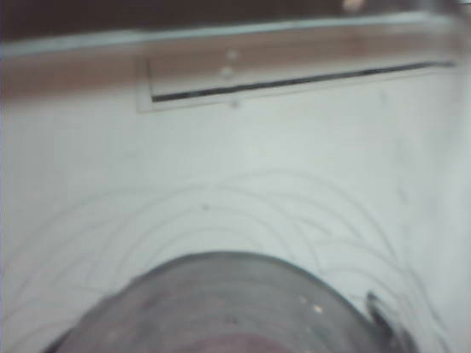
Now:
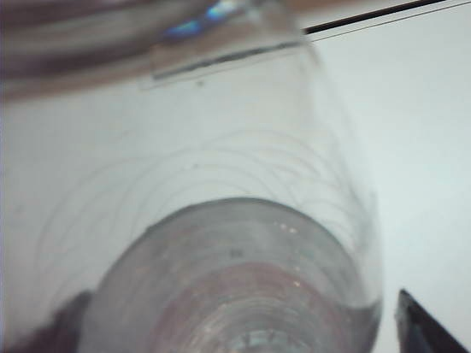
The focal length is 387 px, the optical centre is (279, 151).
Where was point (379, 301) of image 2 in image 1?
out of view
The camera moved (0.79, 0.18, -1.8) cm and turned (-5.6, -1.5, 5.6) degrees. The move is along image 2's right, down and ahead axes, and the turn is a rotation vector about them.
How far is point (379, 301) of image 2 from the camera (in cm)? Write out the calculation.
Match in image 1: out of view, so can't triangulate
Depth ~ 21.3 cm
